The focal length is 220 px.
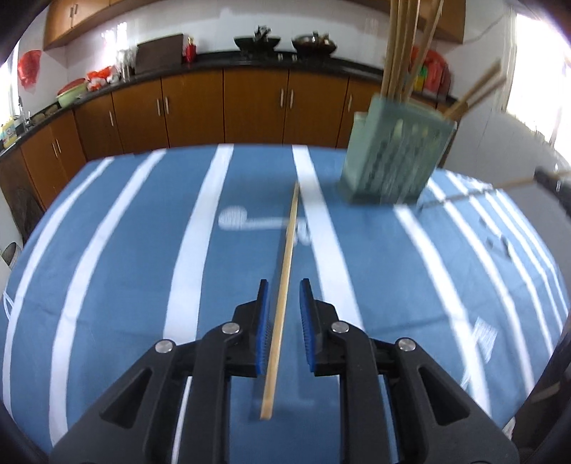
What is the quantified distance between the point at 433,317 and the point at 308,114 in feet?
4.454

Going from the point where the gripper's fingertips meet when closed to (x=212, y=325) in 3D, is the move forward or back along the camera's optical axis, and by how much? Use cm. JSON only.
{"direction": "forward", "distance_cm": 2.2}

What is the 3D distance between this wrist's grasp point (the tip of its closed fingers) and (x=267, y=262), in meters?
0.072

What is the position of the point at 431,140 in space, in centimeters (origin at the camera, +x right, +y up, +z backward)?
(18.3, 11.5, -21.1)

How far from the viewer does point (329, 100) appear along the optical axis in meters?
1.180

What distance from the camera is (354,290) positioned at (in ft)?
0.610

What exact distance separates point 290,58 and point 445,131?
53.67 inches

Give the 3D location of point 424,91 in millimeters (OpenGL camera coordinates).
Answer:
(1229, 1241, -1328)

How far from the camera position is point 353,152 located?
251 millimetres

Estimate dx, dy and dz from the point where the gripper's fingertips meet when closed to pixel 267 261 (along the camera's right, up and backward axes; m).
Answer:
(-0.016, 0.008, -0.070)

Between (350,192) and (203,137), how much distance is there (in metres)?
1.272

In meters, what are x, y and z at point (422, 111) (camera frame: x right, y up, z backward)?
(0.152, 0.134, -0.179)

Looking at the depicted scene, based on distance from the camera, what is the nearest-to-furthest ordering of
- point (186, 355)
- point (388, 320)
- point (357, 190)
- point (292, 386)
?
point (186, 355)
point (292, 386)
point (388, 320)
point (357, 190)

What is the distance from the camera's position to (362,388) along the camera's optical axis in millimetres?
48

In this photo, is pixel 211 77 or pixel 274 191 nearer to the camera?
pixel 274 191

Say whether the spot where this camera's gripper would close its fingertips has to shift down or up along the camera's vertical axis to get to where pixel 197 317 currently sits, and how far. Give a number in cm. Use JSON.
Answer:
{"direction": "down", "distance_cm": 3.2}

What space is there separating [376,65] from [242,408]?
7.379 feet

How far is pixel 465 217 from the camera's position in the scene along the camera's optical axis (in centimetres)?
29.8

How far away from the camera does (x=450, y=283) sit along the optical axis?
0.640 ft

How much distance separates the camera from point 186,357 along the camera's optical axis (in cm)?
6.6

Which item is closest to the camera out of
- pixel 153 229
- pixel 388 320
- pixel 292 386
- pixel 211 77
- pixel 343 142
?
pixel 292 386

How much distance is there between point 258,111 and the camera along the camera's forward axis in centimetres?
118.3

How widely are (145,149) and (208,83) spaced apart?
0.614 metres

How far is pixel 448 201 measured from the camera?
1.060 feet

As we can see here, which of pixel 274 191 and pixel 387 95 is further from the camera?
pixel 274 191

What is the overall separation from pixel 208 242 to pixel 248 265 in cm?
5.0
